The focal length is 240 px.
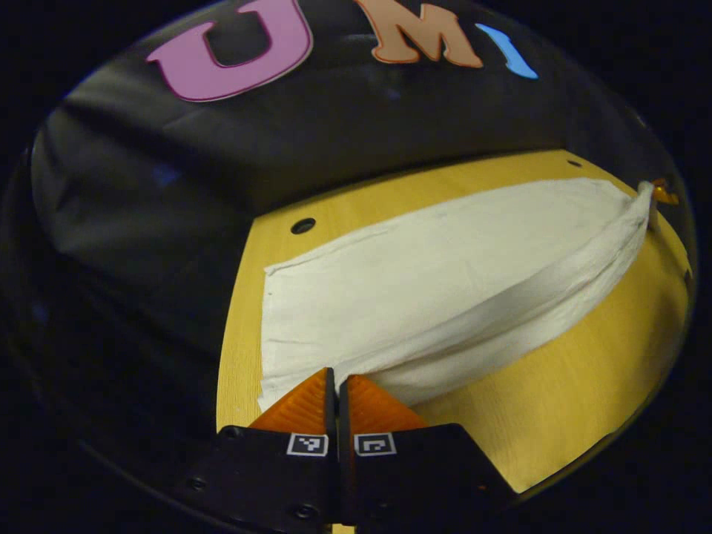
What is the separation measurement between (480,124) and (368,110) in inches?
13.13

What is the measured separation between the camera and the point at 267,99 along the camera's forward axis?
338 millimetres

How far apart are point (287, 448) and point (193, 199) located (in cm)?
58.8

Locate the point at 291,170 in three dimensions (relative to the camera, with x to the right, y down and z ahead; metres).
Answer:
(-0.149, -0.260, 0.502)

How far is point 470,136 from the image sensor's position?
1.681 ft

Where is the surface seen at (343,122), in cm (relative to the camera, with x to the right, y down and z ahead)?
(-2.2, -36.1, 43.3)

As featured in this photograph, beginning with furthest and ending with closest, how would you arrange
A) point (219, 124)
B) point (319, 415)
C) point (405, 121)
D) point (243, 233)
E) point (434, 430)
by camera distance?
point (243, 233) > point (405, 121) > point (219, 124) > point (319, 415) > point (434, 430)

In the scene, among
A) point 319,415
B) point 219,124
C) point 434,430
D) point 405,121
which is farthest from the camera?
point 405,121

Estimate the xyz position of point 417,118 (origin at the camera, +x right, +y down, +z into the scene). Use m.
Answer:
(0.156, -0.405, 0.453)

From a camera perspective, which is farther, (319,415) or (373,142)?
(373,142)

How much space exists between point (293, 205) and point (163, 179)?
34.5 cm

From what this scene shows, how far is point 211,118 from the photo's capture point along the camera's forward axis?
12.88 inches

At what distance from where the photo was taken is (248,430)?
0.058m

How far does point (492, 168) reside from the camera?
501 millimetres

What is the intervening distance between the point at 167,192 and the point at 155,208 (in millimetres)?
57

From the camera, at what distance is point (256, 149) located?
1.412ft

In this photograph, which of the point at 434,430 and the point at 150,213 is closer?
the point at 434,430

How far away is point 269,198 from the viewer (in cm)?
54.2

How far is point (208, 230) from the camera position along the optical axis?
50.5cm

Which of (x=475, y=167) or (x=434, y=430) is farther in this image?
(x=475, y=167)

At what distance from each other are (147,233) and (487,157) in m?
0.970

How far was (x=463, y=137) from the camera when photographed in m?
0.513

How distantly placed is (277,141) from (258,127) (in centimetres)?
5.8
